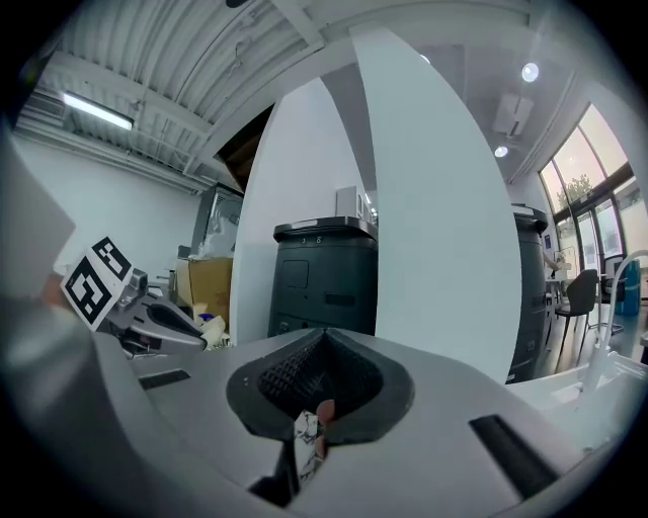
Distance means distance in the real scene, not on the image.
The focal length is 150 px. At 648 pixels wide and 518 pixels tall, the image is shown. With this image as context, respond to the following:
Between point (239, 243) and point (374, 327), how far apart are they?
834 millimetres

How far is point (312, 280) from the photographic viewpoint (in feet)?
2.13

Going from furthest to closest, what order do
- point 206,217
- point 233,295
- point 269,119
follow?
1. point 206,217
2. point 269,119
3. point 233,295

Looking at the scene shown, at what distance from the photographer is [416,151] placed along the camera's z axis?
211 millimetres

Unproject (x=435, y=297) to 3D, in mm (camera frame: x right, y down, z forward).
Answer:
(149, 59, 176)

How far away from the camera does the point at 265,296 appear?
93.3cm

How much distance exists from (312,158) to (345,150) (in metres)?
1.32

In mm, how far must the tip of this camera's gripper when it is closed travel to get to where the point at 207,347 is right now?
186

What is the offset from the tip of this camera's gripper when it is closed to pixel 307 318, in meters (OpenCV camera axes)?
(-0.070, 0.223, 0.525)

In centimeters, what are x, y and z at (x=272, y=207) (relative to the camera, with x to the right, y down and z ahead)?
(-36.2, -32.4, 100.6)

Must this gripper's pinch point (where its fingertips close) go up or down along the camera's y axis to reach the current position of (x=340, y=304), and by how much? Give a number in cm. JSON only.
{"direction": "down", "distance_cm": 14.3}

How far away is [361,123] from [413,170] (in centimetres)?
405.9

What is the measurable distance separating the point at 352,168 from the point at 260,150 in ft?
7.14

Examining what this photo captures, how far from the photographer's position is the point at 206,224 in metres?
1.36

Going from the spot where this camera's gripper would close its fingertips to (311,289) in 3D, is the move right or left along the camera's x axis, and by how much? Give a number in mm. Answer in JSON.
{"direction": "left", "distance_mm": 52}

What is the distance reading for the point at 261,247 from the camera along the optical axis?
36.45 inches

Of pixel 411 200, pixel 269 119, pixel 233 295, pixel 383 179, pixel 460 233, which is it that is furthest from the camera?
pixel 269 119

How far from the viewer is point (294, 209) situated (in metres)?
1.20

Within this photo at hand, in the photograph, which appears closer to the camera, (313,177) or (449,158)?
(449,158)

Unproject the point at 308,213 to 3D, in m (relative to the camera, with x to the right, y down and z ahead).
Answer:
(-0.155, -0.374, 1.375)

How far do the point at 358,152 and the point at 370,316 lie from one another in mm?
4522

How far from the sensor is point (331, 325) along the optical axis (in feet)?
1.90

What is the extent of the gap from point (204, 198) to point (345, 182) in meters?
2.02

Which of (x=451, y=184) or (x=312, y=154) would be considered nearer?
(x=451, y=184)

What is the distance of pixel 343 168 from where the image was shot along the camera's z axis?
222.1cm

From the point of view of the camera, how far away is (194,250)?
1416 millimetres

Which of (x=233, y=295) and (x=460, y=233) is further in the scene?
(x=233, y=295)
